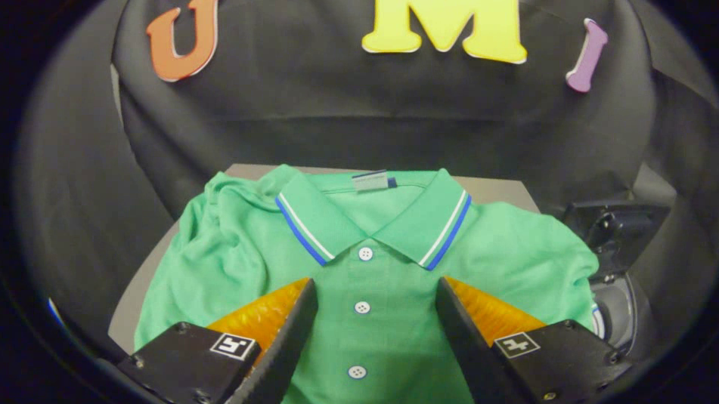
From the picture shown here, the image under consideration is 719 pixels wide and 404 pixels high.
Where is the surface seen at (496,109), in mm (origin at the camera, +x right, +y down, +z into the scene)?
(360, -279, 528)

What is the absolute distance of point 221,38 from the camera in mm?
404

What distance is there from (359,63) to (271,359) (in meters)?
0.602

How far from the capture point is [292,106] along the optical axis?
574 mm

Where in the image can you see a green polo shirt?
(372, 278)

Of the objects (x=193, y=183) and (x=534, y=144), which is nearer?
(x=534, y=144)

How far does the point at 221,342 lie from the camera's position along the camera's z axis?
0.068 m

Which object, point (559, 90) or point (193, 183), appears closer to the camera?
point (559, 90)

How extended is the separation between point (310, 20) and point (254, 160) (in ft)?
1.639

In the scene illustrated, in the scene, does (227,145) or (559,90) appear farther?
(227,145)

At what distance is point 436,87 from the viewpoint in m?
0.509

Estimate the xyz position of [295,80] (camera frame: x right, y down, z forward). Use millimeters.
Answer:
(-167, -342, 519)

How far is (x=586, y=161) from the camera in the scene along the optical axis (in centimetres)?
53.7

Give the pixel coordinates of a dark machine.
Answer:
[618, 270]

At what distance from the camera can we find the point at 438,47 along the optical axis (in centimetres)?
41.3

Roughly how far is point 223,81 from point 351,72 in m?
0.359

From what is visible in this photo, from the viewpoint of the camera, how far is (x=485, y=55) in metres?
0.395

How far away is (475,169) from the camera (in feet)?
2.204

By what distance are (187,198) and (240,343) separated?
1.001 m
